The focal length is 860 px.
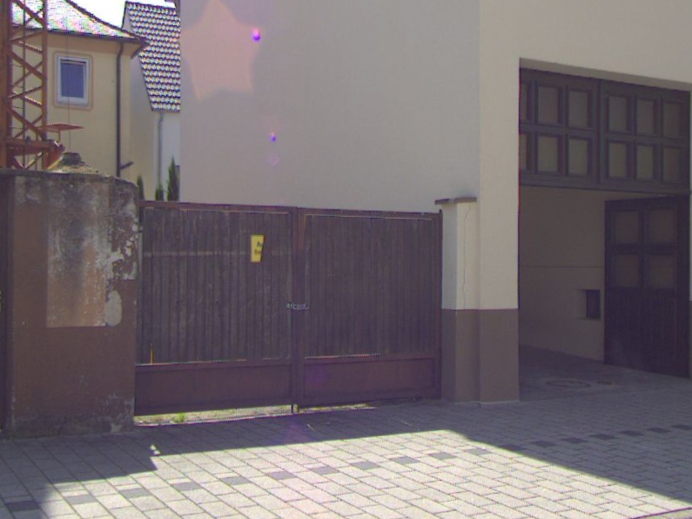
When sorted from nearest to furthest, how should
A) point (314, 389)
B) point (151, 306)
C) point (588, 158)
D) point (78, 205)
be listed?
1. point (78, 205)
2. point (151, 306)
3. point (314, 389)
4. point (588, 158)

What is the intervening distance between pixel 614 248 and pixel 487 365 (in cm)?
427

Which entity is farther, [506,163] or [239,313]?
[506,163]

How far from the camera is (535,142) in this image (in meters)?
10.1

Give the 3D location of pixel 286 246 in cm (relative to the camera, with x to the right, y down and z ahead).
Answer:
(-60, -13, 854)

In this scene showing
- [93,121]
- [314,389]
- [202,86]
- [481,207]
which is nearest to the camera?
[314,389]

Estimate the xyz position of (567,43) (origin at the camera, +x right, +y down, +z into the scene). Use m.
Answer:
(2.52, -2.37, 9.96)

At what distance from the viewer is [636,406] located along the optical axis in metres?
8.94

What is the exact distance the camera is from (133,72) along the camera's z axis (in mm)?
29233

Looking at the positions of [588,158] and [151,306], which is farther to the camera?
[588,158]

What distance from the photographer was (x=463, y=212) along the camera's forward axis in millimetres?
9295

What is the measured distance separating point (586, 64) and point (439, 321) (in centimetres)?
348

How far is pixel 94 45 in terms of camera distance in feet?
80.4

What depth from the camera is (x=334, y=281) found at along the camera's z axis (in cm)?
879

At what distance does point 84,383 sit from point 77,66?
19112 millimetres

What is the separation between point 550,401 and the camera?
9.10 m

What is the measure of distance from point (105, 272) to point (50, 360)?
838 millimetres

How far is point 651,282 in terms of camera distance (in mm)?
11947

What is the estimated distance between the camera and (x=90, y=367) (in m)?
7.24

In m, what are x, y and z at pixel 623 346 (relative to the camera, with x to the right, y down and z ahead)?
(3.87, 1.17, 12.35)

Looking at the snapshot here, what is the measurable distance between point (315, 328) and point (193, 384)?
1.41 metres

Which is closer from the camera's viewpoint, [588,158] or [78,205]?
[78,205]

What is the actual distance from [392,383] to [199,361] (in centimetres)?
221
